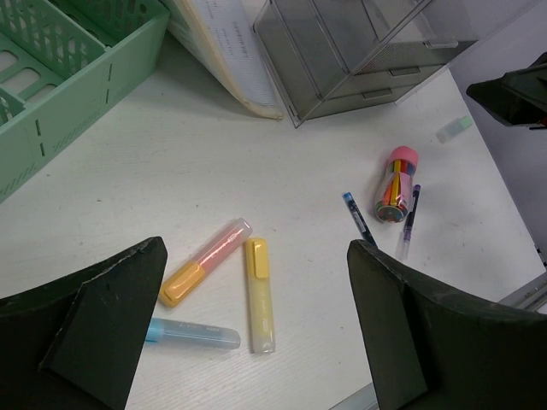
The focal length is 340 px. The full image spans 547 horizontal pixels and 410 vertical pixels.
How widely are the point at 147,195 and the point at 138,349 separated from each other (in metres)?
0.24

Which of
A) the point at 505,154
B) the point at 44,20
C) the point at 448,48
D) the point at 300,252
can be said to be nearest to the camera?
the point at 44,20

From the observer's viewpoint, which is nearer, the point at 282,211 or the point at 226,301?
the point at 226,301

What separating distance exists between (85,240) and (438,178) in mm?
553

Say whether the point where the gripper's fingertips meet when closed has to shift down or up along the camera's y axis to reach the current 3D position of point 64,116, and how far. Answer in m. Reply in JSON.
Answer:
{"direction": "up", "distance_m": 0.092}

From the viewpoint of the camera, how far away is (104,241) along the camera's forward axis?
30.5 centimetres

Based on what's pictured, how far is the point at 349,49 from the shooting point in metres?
0.36

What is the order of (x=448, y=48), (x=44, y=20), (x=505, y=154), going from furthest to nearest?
(x=505, y=154) → (x=448, y=48) → (x=44, y=20)

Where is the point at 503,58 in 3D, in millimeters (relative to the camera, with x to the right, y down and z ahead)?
(512, -324, 718)

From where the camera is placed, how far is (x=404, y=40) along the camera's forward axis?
359mm

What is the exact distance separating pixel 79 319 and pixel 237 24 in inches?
19.11

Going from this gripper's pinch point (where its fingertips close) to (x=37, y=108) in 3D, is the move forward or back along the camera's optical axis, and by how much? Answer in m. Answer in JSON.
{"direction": "forward", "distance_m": 0.080}

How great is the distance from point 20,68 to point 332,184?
36.9cm

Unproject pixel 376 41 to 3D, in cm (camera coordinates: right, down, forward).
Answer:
(11.0, -16.7, 33.4)

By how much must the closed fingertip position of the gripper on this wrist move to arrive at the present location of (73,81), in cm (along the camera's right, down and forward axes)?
(-13.9, -11.1, 9.7)

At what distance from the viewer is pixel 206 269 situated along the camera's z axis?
328 millimetres

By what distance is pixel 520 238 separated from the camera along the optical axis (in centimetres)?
65.4

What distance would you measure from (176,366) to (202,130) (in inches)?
9.90

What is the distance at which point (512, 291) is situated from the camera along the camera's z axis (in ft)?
1.91

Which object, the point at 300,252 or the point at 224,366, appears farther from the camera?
the point at 300,252

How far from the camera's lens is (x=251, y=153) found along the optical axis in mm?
415

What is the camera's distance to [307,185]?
440 mm

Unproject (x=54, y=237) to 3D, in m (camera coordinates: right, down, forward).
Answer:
(-0.184, 0.025, 0.288)

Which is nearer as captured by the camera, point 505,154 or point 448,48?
point 448,48

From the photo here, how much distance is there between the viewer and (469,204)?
1.991ft

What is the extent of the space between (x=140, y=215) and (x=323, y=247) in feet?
0.72

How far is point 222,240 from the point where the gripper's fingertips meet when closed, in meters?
0.20
